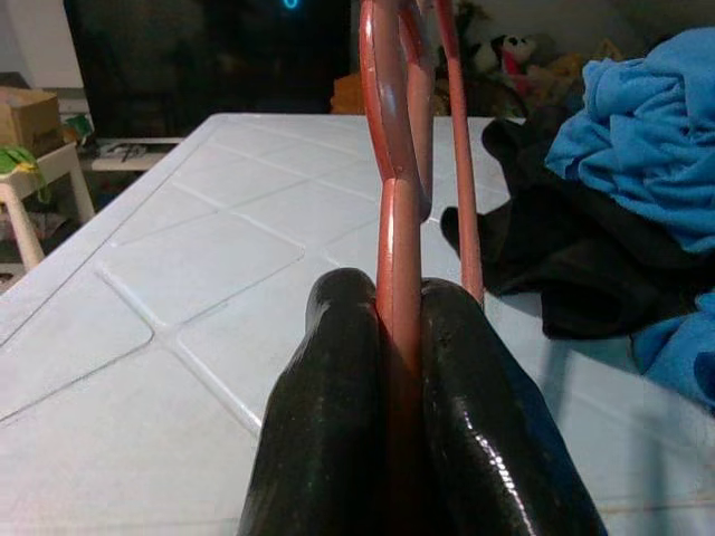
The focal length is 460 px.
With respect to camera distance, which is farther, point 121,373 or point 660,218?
point 660,218

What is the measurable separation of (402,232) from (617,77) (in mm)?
255

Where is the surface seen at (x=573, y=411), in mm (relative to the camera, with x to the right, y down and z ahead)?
(89, 59, 184)

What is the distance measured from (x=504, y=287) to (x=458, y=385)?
20.4 centimetres

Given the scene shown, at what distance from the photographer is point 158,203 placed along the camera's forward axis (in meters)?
0.377

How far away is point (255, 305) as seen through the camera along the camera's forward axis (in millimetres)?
244

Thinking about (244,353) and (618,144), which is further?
(618,144)

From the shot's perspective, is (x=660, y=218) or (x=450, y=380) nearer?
(x=450, y=380)

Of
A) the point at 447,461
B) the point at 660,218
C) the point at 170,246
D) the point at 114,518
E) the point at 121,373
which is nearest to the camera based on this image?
the point at 447,461

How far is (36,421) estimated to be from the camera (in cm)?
16.9

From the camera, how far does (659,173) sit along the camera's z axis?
235 mm

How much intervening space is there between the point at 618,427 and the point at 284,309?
0.162m

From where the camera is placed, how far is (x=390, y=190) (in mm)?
93

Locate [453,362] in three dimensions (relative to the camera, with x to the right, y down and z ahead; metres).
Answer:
(0.014, 0.014, 0.065)

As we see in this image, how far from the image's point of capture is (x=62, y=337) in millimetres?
212

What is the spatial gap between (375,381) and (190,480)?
0.119 m

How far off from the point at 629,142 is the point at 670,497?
17.9 centimetres

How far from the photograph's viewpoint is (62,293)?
0.248 m

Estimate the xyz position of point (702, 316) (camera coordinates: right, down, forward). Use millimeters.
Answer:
(151, 22, 195)

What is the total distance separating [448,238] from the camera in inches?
12.32

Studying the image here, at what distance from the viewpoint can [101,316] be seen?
0.229 meters

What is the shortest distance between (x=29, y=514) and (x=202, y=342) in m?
0.090

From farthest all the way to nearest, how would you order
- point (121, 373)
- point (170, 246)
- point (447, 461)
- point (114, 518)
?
point (170, 246), point (121, 373), point (114, 518), point (447, 461)
